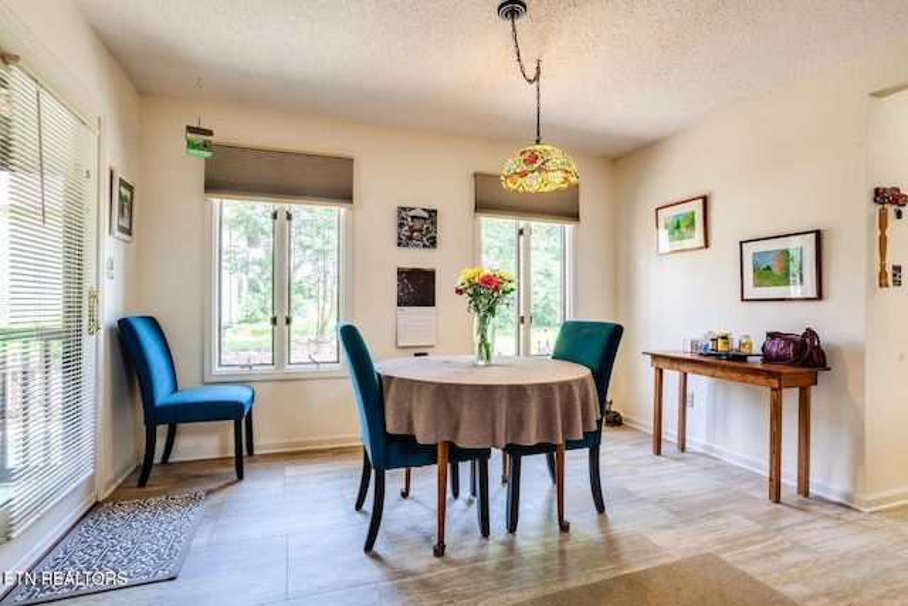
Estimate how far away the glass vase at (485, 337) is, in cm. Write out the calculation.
Edges: (484, 315), (484, 365)
Real size ≈ 28.7 cm
Apparent size = 365 - 315 = 50 px
Focal length ≈ 450 px
Depth = focal length × real size / apparent size = 450 × 28.7 / 50 = 258.3 cm
